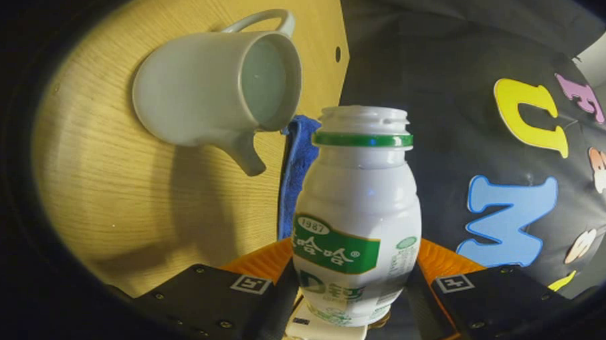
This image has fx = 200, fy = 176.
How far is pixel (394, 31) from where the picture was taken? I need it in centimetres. 47.3
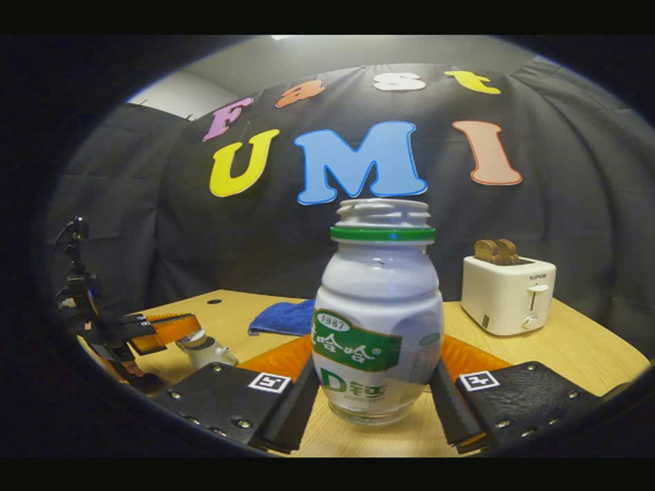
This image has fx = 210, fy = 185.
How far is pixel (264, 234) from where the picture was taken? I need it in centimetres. 65.1
